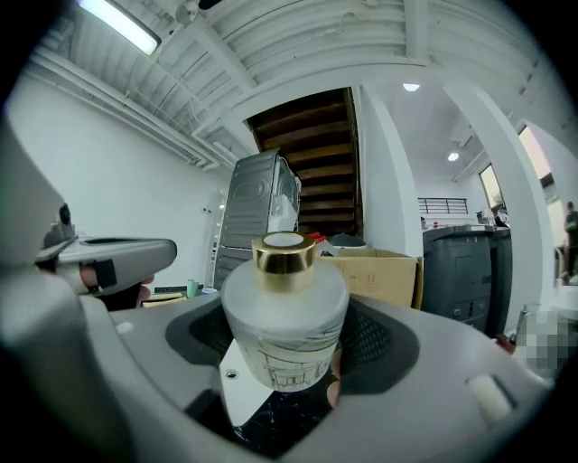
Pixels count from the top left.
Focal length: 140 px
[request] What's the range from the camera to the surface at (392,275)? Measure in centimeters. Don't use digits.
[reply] thirty-seven centimetres
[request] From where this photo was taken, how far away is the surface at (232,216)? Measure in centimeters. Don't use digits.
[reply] one hundred five centimetres
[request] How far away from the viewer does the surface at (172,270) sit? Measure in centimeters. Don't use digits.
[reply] one hundred seventy-seven centimetres
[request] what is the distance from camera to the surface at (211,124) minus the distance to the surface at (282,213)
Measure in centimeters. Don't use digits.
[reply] thirty-three centimetres
